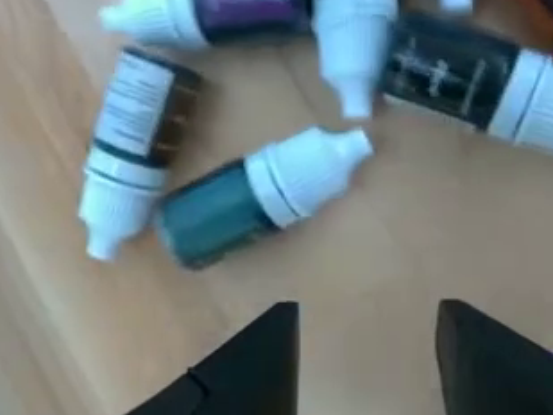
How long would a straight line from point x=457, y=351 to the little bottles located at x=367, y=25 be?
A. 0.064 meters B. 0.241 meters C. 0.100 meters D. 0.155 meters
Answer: A
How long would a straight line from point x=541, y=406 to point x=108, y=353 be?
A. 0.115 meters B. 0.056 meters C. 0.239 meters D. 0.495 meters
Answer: A
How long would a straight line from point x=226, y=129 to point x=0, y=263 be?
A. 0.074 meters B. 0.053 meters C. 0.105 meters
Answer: A
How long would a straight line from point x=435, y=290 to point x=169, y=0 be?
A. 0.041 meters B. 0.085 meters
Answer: B
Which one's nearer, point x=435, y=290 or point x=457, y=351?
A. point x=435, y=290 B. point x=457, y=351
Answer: B
